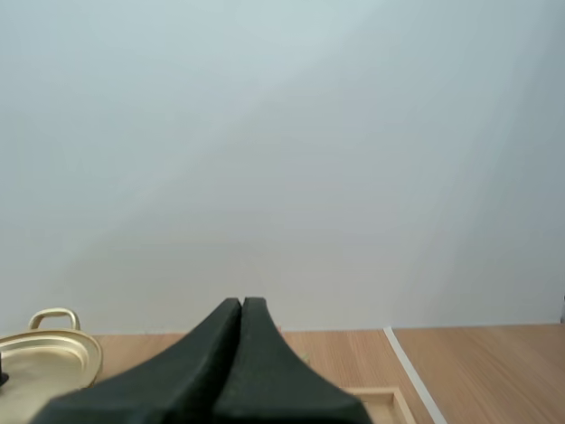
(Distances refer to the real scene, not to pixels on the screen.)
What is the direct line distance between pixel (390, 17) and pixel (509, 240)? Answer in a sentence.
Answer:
The vector from pixel (390, 17) to pixel (509, 240) has a length of 33.6 cm.
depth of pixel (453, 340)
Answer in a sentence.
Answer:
The z-distance from the camera to pixel (453, 340) is 47.3 cm.
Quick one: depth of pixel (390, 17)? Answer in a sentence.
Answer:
From the lens, pixel (390, 17) is about 41.6 cm away.
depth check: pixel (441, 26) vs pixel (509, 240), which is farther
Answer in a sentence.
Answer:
Between pixel (441, 26) and pixel (509, 240), the object deeper in the scene is pixel (509, 240).
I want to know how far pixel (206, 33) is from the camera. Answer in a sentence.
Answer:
The camera is separated from pixel (206, 33) by 41.5 cm.
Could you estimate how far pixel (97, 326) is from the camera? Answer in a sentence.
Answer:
Relative to the camera, pixel (97, 326) sits at a depth of 50.2 cm.
